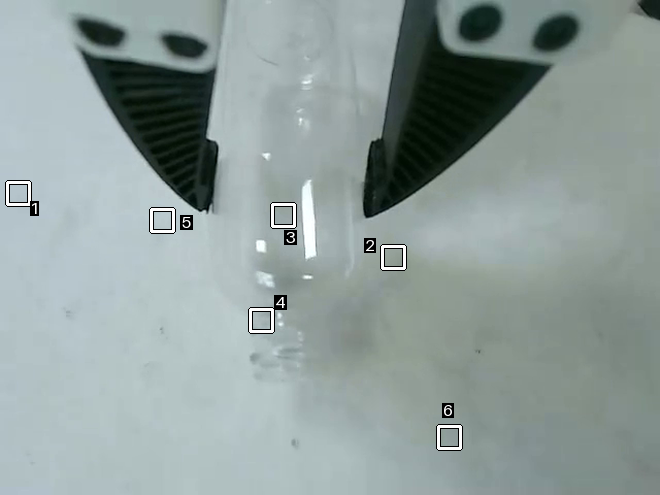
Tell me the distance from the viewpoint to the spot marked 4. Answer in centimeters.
13.4
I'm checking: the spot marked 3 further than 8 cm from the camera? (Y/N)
Y
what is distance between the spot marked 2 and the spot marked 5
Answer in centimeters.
7.2
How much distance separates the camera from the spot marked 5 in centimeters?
14.5
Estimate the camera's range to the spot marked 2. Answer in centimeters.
14.0
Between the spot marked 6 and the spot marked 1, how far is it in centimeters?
14.9
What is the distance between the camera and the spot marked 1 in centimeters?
14.9
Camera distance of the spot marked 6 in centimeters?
12.3
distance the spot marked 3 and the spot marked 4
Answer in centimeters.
3.3
